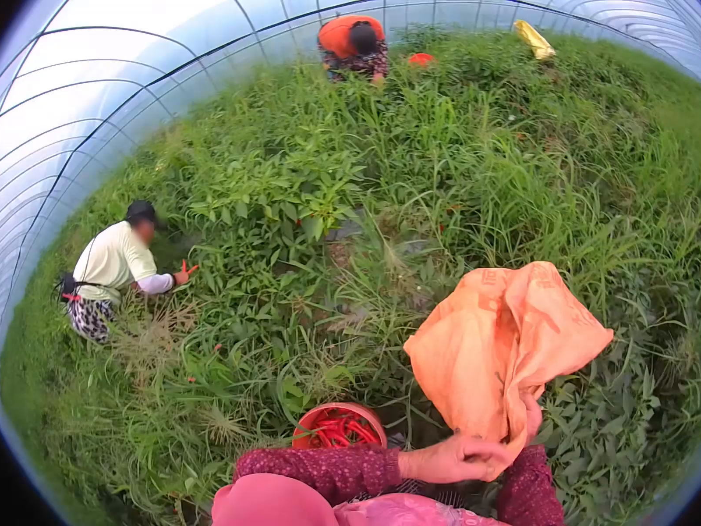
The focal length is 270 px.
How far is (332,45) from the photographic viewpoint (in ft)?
5.055

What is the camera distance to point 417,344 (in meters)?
0.489

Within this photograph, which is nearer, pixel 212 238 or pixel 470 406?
pixel 470 406

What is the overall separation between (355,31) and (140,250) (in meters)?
1.841

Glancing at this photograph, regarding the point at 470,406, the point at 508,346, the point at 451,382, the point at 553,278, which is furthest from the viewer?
the point at 553,278

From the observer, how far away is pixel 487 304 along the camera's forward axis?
20.05 inches

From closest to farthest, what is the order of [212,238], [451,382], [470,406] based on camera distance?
[470,406] < [451,382] < [212,238]

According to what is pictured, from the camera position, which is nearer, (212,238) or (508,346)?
(508,346)

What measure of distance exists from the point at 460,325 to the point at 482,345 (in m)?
0.056

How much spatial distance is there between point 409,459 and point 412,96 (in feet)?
5.434

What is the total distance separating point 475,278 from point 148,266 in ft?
4.294

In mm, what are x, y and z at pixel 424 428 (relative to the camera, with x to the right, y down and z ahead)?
(298, 715, 963)

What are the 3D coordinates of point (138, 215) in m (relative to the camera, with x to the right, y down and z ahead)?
(-1.102, -0.219, 1.054)

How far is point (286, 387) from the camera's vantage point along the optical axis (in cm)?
82.4

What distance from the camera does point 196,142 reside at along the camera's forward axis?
1.444 metres

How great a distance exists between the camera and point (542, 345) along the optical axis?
0.353 m

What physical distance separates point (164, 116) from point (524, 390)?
161.66 inches

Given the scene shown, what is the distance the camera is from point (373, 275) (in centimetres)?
96.0

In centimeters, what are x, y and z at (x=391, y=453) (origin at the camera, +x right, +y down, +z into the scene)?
(4.9, 25.2, 28.7)

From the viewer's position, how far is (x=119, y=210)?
143.0 cm

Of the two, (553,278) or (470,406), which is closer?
(470,406)

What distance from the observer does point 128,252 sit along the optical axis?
889 millimetres

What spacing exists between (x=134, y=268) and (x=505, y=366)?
133.8 centimetres
